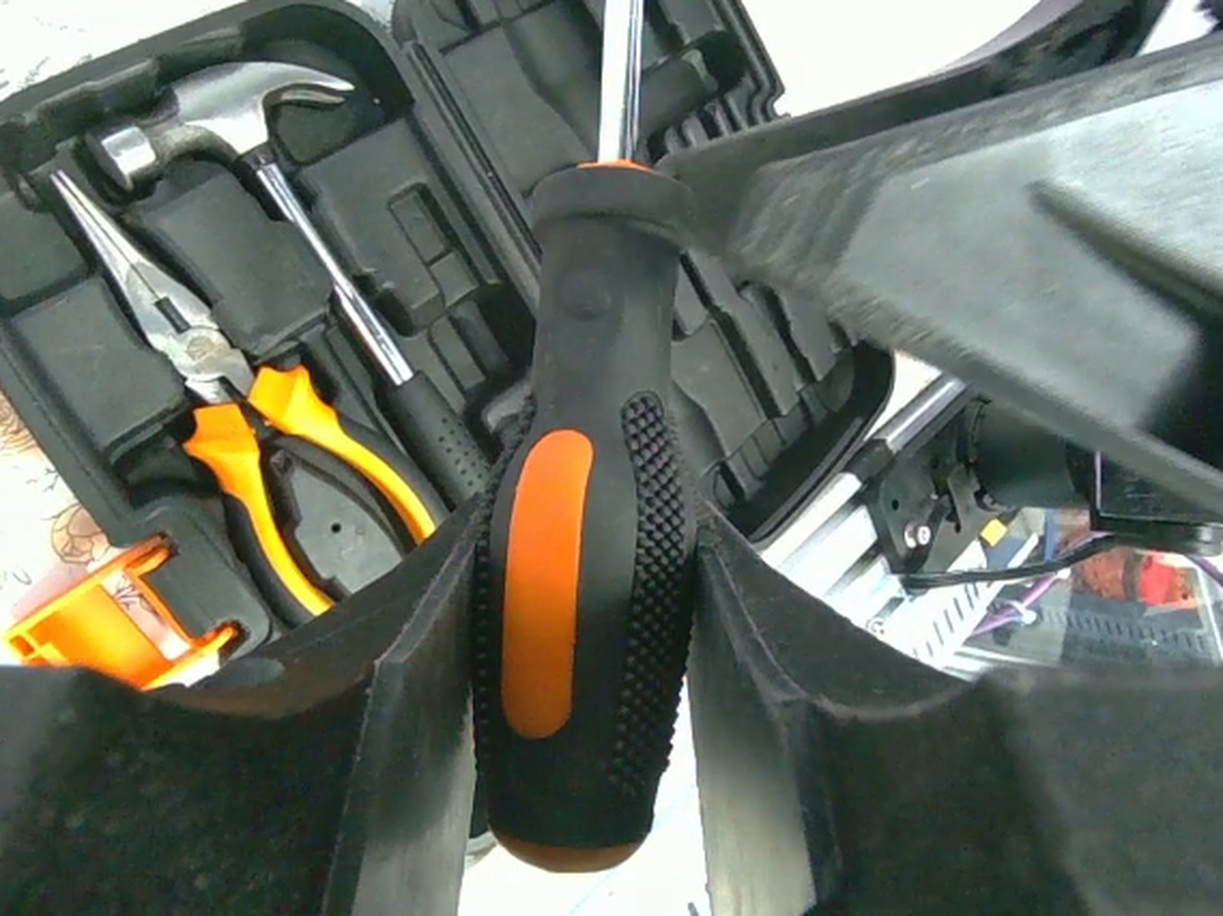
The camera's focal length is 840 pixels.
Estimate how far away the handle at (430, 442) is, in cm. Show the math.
Actual size ≈ 1.9 cm
Opposite edges: (413, 455), (460, 421)
Size in the image = √((460 - 413)² + (455 - 421)²) = 58 px
Depth = focal length · actual size / size in the image = 840 · 1.9 / 58 = 27.5 cm
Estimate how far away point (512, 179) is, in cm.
29.2
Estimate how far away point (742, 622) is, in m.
0.09
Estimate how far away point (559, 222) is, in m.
0.12
